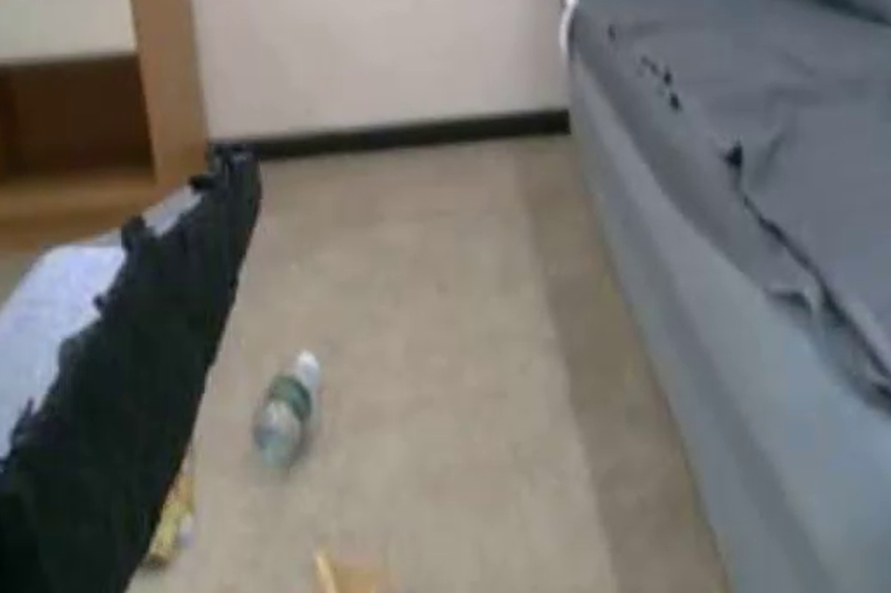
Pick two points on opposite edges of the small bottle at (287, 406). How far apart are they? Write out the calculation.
True size ≈ 15.1 cm
Edge pixels: (266, 460), (309, 354)
Apparent size = √((309 − 266)² + (460 − 354)²) = 114 px
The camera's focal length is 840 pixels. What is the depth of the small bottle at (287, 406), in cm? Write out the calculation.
Depth = focal length × true size / apparent size = 840 × 15.1 / 114 = 111.3 cm
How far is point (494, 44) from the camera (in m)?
1.920
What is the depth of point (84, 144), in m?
1.775
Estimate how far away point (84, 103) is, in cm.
176.2
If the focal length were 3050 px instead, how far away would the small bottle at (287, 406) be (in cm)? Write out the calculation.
Depth = focal length × true size / apparent size = 3050 × 15.1 / 114 = 404.0 cm
